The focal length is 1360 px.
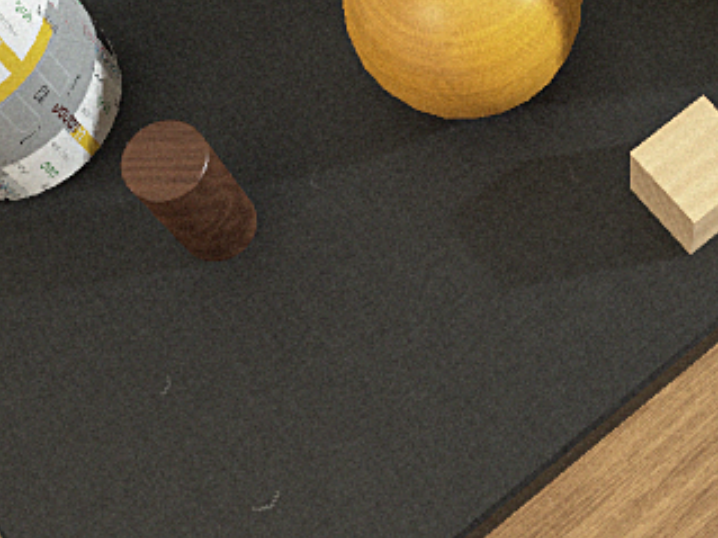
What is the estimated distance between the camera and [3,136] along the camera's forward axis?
457 millimetres

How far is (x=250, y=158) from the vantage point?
49.4 centimetres

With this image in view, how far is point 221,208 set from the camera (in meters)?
0.45

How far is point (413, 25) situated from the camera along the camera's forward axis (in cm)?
42.5

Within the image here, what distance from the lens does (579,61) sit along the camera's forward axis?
48.2cm

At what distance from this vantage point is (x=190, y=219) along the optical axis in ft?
1.46

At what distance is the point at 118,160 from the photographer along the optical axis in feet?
1.65
